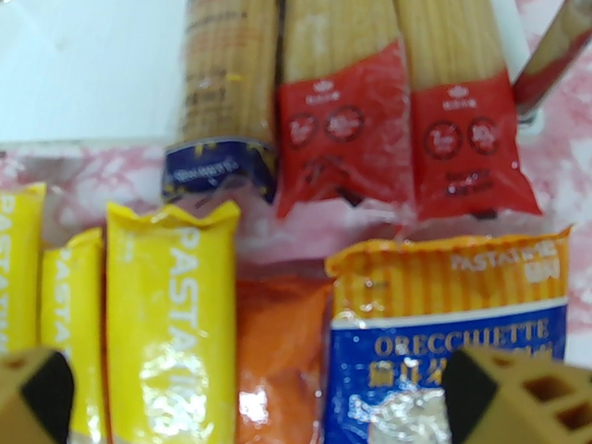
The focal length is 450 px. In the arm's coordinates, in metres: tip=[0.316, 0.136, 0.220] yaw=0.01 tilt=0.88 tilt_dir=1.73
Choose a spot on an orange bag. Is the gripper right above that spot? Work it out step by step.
Orange bag: pixel (278, 371)
Going straight down, the gripper lands at: (318, 357)
Error right in the picture ≈ -0.024 m
Error up in the picture ≈ -0.009 m
Picture right, in the arm's axes = (cos(yaw), sin(yaw)) = (cos(0.01), sin(0.01)) = (1.000, 0.010)
Picture up, in the arm's axes = (-sin(yaw), cos(yaw)) = (-0.010, 1.000)
Move = error right × picture right + error up × picture up = -0.024 × (1.000, 0.010) + (-0.009) × (-0.010, 1.000) = (-0.024, -0.009) m
Target = tip + move = (0.316, 0.136) + (-0.024, -0.009) = (0.292, 0.127) m
Length of the move = √((-0.024)² + (-0.009)²) = 0.026 m
Lined up (within 0.02 m)? 0.026 ≥ 0.02, so no
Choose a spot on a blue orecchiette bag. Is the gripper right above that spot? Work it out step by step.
Blue orecchiette bag: pixel (444, 325)
Going straight down, the gripper lands at: (318, 357)
Error right in the picture ≈ 0.079 m
Error up in the picture ≈ 0.012 m
Picture right, in the arm's axes = (cos(yaw), sin(yaw)) = (cos(0.01), sin(0.01)) = (1.000, 0.010)
Picture up, in the arm's axes = (-sin(yaw), cos(yaw)) = (-0.010, 1.000)
Move = error right × picture right + error up × picture up = 0.079 × (1.000, 0.010) + 0.012 × (-0.010, 1.000) = (0.079, 0.013) m
Target = tip + move = (0.316, 0.136) + (0.079, 0.013) = (0.395, 0.149) m
Length of the move = √(0.079² + 0.013²) = 0.080 m
Lined up (within 0.02 m)? 0.080 ≥ 0.02, so no
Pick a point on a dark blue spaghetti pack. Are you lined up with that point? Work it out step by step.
Dark blue spaghetti pack: pixel (231, 46)
Going straight down, the gripper lands at: (318, 357)
Error right in the picture ≈ -0.037 m
Error up in the picture ≈ 0.176 m
Picture right, in the arm's axes = (cos(yaw), sin(yaw)) = (cos(0.01), sin(0.01)) = (1.000, 0.010)
Picture up, in the arm's axes = (-sin(yaw), cos(yaw)) = (-0.010, 1.000)
Move = error right × picture right + error up × picture up = -0.037 × (1.000, 0.010) + 0.176 × (-0.010, 1.000) = (-0.039, 0.176) m
Target = tip + move = (0.316, 0.136) + (-0.039, 0.176) = (0.277, 0.312) m
Length of the move = √((-0.039)² + 0.176²) = 0.180 m
Lined up (within 0.02 m)? 0.180 ≥ 0.02, so no
